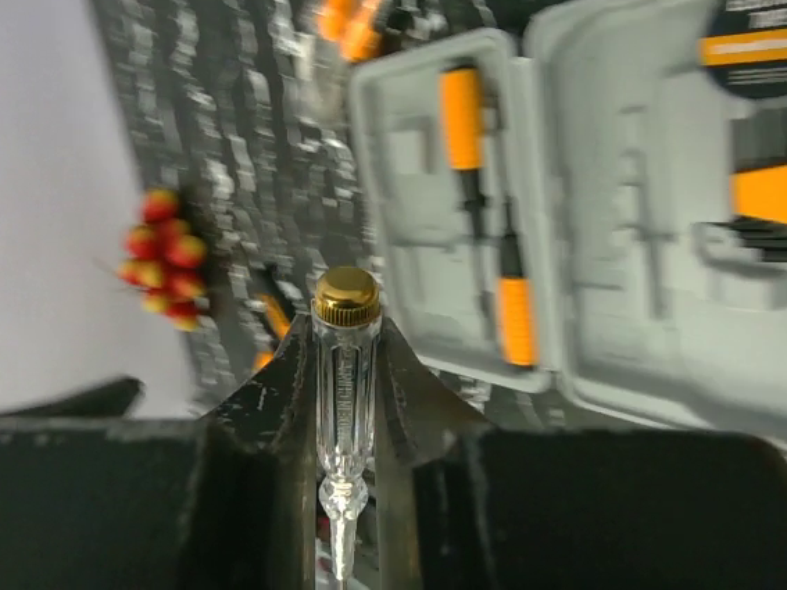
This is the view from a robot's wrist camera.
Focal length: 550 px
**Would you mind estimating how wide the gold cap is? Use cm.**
1.3 cm

